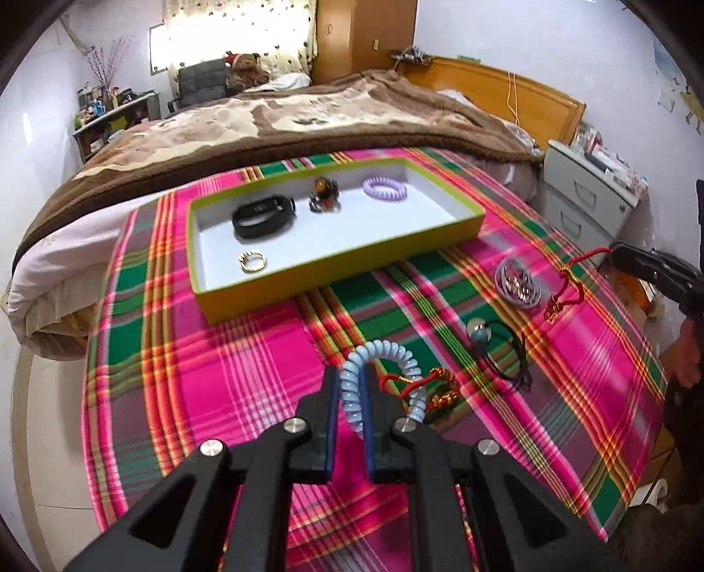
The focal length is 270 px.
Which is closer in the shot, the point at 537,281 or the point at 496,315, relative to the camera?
the point at 496,315

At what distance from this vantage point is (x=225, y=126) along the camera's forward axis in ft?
2.466

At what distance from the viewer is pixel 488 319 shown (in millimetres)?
200

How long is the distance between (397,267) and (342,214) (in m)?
0.092

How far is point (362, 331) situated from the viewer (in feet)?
0.612

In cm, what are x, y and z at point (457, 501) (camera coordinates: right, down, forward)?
(2.6, 4.7, 4.7)

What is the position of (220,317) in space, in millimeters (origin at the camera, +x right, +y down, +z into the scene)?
(-92, 11, 179)

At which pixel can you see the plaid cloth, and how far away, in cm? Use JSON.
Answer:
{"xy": [211, 365], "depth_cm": 16.0}

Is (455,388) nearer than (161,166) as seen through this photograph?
Yes

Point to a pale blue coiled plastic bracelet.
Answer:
[383, 379]

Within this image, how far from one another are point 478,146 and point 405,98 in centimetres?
83.4

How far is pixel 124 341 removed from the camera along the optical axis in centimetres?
16.0

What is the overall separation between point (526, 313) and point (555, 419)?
0.099m

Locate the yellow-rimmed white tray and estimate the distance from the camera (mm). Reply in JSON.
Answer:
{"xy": [343, 269], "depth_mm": 205}

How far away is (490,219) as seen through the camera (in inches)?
11.86

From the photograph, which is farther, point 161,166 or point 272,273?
point 161,166

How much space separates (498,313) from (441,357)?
75 mm

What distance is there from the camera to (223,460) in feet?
0.203

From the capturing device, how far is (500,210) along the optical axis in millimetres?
322

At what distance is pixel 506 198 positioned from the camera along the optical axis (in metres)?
0.353
